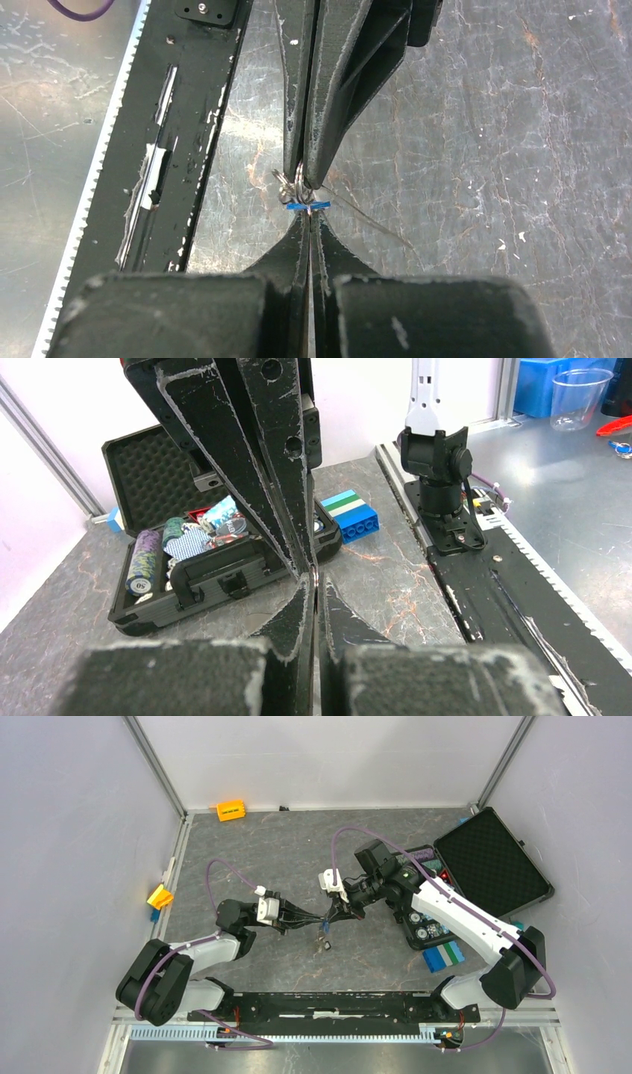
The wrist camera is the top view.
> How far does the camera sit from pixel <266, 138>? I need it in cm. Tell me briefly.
Along the camera's viewing axis, pixel <266, 138> is 36.5 cm out.
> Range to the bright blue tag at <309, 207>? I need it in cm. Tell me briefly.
In camera coordinates, the bright blue tag at <309, 207> has a depth of 13.8 cm.
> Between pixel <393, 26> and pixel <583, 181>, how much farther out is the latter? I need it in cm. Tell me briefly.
Taking pixel <393, 26> as the reference, pixel <583, 181> is farther away by 22.8 cm.
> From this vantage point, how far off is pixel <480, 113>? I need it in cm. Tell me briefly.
The distance from the camera to pixel <480, 113> is 36.5 cm.
